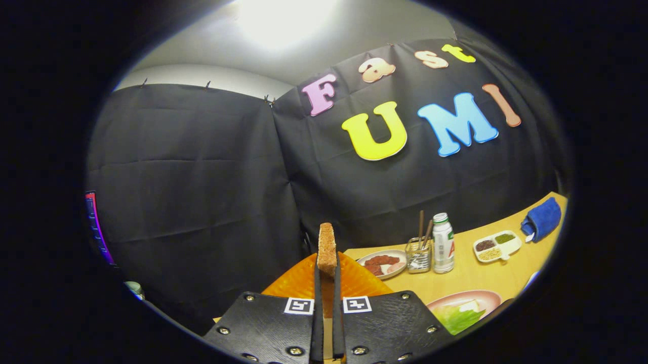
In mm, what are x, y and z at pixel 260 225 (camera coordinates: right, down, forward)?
(-352, 217, 786)

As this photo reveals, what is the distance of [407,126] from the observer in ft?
2.23

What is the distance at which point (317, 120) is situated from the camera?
95.3 cm

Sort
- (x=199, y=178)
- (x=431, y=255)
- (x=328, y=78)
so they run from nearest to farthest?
(x=431, y=255), (x=199, y=178), (x=328, y=78)

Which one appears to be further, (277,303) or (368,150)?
(368,150)

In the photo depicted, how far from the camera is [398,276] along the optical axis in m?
0.41

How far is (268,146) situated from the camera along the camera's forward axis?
99.3cm

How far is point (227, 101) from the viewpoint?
82.9 centimetres

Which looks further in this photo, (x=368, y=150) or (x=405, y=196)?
(x=368, y=150)

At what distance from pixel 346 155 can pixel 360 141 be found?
11.6cm

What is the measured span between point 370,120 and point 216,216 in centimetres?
94.0

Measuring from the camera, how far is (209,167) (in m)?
0.67

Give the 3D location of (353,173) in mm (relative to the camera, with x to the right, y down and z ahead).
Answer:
(125, -91, 836)

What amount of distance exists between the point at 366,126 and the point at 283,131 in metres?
0.58

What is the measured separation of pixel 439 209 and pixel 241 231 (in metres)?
0.93

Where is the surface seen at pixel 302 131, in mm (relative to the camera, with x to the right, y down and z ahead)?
(-166, -422, 1004)

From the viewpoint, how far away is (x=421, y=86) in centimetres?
59.7

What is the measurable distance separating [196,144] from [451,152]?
4.073ft

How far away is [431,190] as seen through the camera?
0.64 m

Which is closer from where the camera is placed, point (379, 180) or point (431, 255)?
point (431, 255)

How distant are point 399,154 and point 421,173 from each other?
144 millimetres

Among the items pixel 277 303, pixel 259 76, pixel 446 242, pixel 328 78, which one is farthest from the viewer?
pixel 259 76

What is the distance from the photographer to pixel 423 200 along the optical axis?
0.66 m
